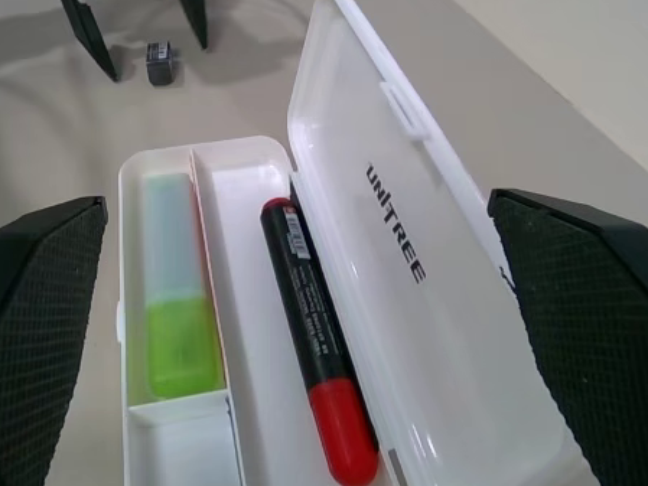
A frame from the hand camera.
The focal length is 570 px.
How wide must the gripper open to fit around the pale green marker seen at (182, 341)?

Around 2.6 centimetres.

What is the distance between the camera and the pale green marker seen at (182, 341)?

Around 21.7 centimetres.

